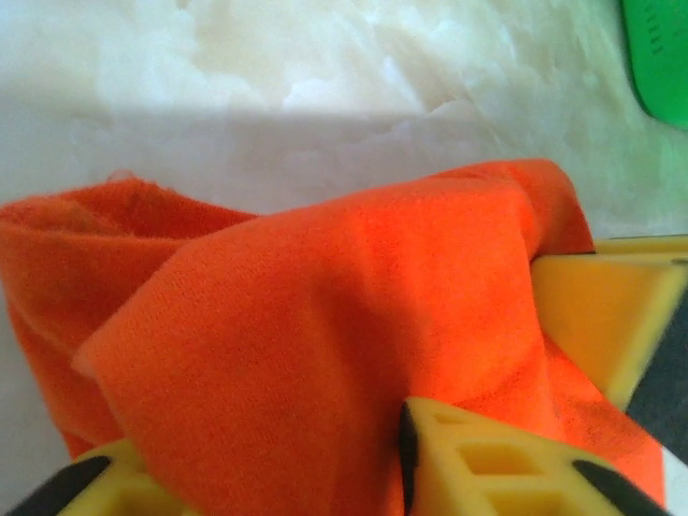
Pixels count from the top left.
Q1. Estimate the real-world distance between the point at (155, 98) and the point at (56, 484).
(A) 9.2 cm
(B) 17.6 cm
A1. (A) 9.2 cm

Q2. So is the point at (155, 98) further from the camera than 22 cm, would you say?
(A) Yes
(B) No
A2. (B) No

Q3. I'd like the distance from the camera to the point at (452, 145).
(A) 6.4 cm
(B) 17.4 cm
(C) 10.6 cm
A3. (B) 17.4 cm

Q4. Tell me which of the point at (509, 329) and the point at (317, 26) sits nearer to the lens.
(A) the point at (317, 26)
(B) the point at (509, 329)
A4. (B) the point at (509, 329)

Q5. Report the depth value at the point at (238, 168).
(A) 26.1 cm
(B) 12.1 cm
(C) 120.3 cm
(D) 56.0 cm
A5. (B) 12.1 cm

